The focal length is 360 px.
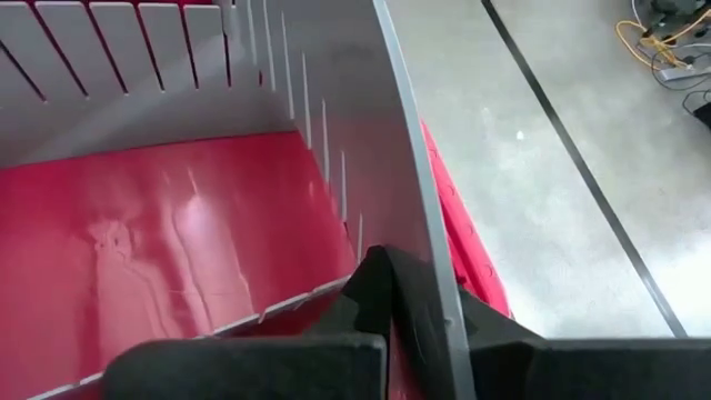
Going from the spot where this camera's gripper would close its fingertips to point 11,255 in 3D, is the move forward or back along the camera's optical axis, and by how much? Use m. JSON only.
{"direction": "forward", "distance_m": 0.208}

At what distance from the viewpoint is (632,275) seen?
1.637 m

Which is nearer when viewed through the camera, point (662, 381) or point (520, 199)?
point (662, 381)

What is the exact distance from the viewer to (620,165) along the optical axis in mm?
1917

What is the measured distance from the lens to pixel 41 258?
32.1cm

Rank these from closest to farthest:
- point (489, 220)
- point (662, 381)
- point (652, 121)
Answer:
point (662, 381), point (489, 220), point (652, 121)

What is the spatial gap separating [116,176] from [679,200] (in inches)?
99.79

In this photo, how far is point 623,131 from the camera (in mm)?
2035

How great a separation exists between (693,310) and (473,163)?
123.4 cm

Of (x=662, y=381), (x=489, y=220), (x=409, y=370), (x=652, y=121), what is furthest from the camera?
(x=652, y=121)

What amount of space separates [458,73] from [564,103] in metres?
0.659

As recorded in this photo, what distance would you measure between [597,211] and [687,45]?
5.566 feet

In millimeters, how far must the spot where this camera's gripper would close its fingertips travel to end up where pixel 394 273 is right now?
18

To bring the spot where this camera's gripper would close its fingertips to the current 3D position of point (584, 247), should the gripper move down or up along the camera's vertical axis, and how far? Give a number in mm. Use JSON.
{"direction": "down", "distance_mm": 192}

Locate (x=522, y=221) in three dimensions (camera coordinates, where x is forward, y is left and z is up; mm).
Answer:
(1570, -700, -92)

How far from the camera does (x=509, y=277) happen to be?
4.721 ft

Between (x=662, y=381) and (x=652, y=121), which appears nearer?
(x=662, y=381)

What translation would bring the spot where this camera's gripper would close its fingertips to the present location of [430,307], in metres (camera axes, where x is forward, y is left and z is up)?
(-0.039, -0.003, -0.002)

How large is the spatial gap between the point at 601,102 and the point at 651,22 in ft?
3.234

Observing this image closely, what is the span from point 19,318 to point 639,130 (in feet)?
8.707

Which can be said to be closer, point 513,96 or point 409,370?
point 409,370

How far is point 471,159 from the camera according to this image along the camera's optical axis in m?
1.619

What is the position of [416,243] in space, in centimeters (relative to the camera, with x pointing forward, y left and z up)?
(7.7, -1.1, -0.9)

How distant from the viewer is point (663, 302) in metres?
1.621

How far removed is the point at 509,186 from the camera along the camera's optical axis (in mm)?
1624

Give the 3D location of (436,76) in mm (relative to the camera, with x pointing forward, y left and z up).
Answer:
(1752, -359, 605)

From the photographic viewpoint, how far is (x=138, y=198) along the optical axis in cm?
35.9
